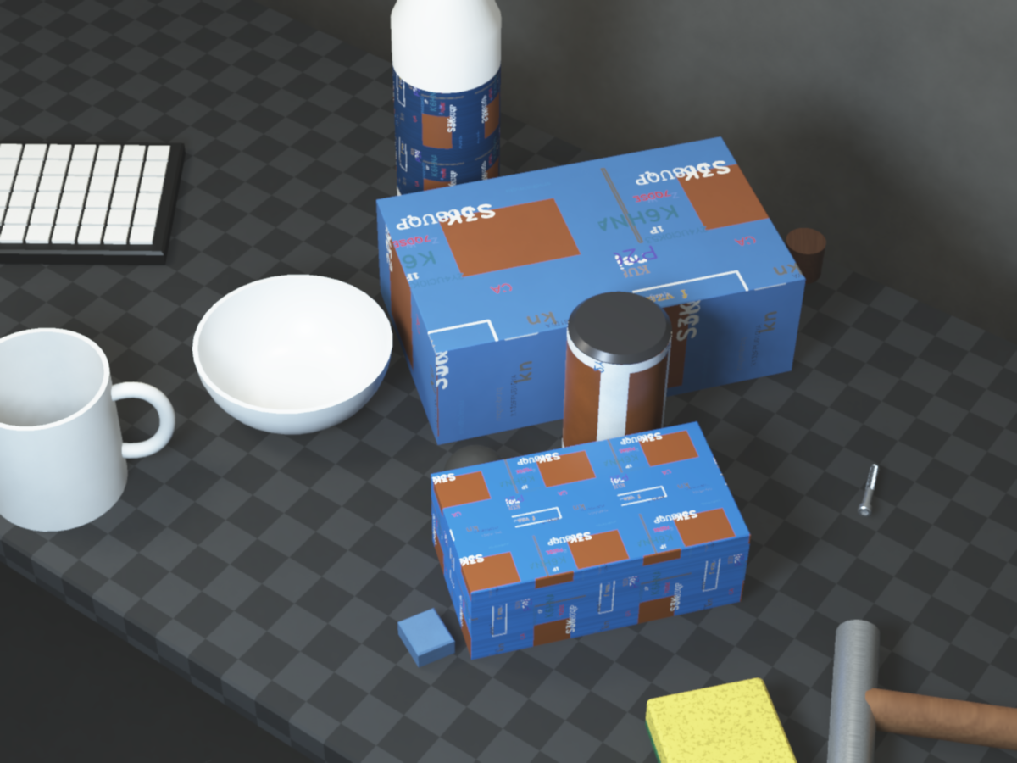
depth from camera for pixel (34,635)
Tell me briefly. About 2.08 m from the camera.
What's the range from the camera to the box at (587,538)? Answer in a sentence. The camera is 1.22 m from the box at (587,538).
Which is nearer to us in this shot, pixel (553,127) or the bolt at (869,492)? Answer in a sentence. The bolt at (869,492) is the nearer one.
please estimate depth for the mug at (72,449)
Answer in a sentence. Its depth is about 1.26 m.
